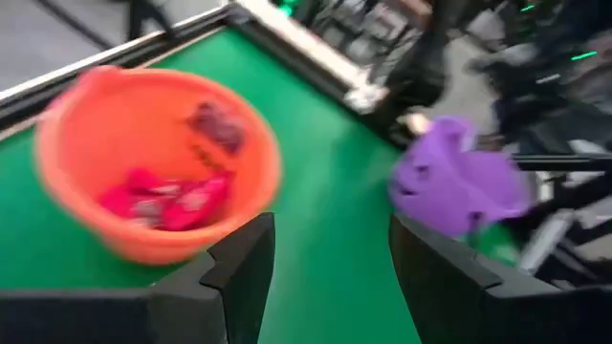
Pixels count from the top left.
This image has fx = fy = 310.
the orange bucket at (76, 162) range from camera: 9.2 inches
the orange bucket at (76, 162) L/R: left
